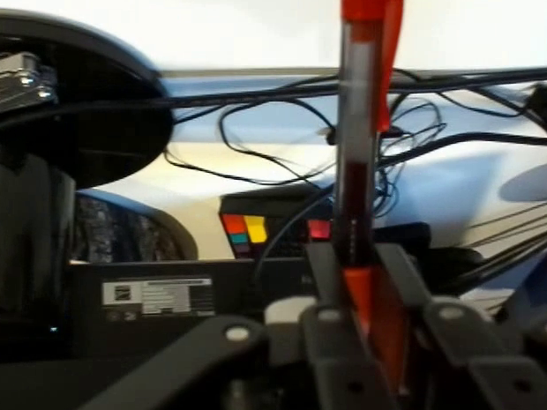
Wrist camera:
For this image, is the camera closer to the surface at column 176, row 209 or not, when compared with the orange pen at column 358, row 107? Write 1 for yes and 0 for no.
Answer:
0
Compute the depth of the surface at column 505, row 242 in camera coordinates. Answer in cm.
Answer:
76.3
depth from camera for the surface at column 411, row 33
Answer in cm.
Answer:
42.0
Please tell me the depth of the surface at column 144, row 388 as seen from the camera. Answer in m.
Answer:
0.102
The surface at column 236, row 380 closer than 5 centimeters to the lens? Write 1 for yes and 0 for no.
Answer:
0
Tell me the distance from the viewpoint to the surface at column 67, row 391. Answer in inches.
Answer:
13.5
